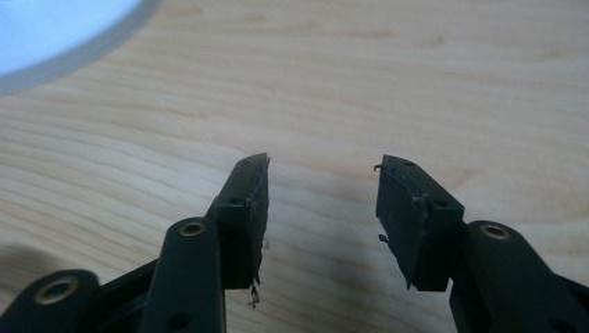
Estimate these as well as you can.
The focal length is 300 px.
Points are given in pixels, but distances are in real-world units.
Distance from point <436, 82> to point <246, 239>? No need to be exact.
=> 6 inches
Depth reading at point <574, 135>? No need to be exact.
=> 6 inches
How far back from the lens is point <284, 97>? No need to be exact.
=> 7 inches
Could you estimate how far point <436, 82> is from the camera? No need to be exact.
=> 7 inches
What depth would a depth sensor at the camera report for point <246, 239>? No need to be exact.
=> 3 inches
i need the depth for point <20, 164>
No need to be exact.
=> 6 inches
From the camera, how far is point <489, 192>? No need to be exact.
=> 5 inches
